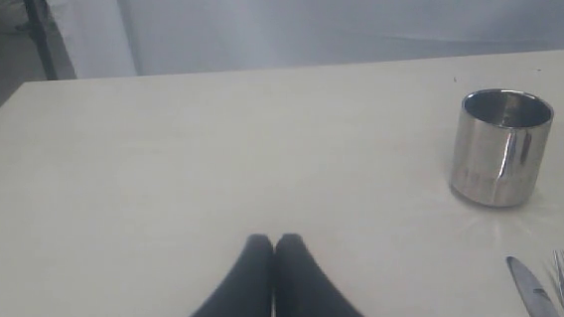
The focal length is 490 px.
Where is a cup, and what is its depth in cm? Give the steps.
Position in the image: (481, 163)
Edges: (491, 206), (510, 90)
Size in the image = sqrt((510 - 491)**2 + (206 - 90)**2) = 118 px
Actual size ~ 10.1 cm
Distance = focal length * actual size / size in the image = 490 * 10.1 / 118 = 41.9 cm
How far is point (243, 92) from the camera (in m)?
0.633
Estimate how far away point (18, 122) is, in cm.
59.6
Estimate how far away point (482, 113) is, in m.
0.428
